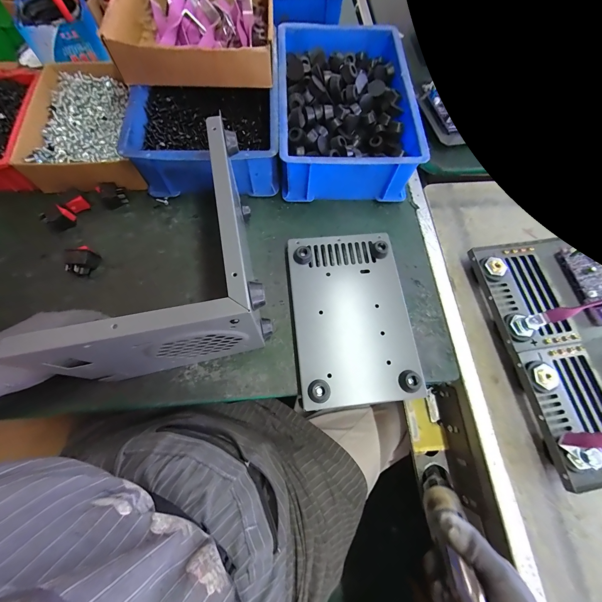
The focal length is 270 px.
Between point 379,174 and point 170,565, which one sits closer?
point 170,565

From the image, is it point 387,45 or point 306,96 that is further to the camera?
point 387,45

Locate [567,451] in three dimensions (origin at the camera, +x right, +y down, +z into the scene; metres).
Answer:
(0.298, 0.169, 0.302)

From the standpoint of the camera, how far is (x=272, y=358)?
0.345 m

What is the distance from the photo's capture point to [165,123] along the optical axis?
414 millimetres

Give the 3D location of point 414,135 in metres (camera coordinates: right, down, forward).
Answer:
(0.161, -0.235, 0.384)

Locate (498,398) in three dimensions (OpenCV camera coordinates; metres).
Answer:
(0.251, 0.124, 0.343)

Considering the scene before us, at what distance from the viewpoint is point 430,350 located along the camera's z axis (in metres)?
0.358

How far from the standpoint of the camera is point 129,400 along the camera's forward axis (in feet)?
1.052

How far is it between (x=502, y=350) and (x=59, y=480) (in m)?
0.487

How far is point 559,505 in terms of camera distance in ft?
0.995

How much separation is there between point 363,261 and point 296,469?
340mm

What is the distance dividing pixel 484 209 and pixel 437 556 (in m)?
0.476

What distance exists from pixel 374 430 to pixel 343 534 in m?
0.154

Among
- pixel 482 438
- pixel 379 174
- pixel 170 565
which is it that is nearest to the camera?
pixel 170 565

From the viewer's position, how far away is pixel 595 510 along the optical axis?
0.987 feet

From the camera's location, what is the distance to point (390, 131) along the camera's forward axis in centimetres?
40.7

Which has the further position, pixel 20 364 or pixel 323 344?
pixel 323 344

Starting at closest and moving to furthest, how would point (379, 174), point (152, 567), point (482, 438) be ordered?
point (152, 567) → point (482, 438) → point (379, 174)

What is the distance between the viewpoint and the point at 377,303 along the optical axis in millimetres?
359

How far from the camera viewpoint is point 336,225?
0.414 m

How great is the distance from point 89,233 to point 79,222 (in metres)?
0.021

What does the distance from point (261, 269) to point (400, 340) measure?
21.1cm
